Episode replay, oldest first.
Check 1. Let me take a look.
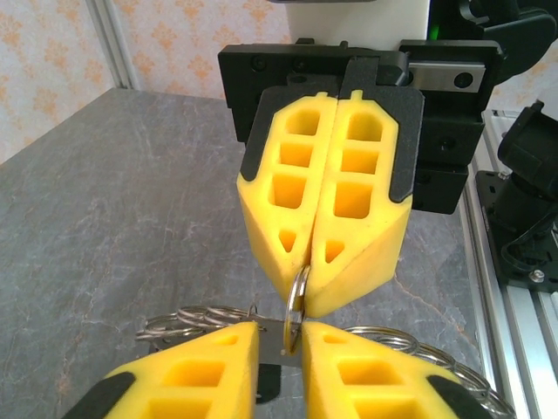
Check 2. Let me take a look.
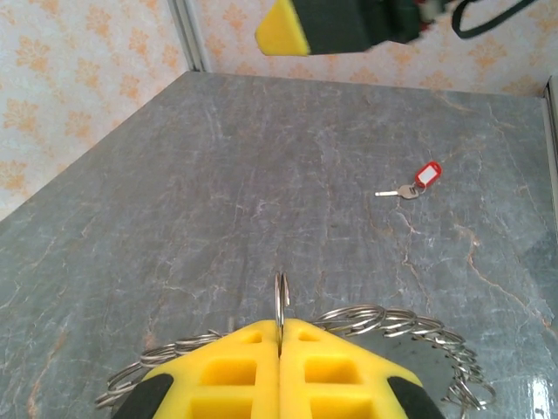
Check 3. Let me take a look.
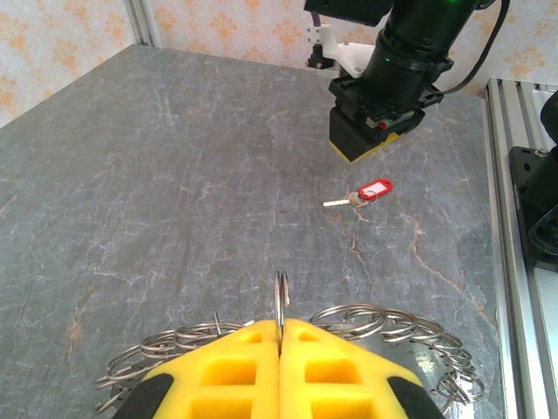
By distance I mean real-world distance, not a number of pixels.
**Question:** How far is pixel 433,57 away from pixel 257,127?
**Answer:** 296 millimeters

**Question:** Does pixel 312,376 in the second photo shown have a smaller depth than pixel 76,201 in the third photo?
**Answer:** yes

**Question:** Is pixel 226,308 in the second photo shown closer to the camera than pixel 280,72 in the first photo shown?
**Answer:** no

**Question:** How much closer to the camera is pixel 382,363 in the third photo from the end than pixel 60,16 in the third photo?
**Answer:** 535 millimeters

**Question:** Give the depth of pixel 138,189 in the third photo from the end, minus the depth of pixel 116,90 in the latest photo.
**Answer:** -105 millimeters

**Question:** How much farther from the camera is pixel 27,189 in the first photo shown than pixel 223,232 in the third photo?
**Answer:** 123 millimeters

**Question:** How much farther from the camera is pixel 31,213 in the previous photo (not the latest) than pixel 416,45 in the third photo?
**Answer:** 251 millimeters

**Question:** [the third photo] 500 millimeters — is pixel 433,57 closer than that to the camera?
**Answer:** yes

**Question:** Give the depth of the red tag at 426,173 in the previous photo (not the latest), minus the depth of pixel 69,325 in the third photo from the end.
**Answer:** 100 millimeters

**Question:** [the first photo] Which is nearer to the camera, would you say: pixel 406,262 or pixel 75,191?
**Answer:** pixel 406,262

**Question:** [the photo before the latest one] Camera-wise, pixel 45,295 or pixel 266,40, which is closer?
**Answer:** pixel 266,40

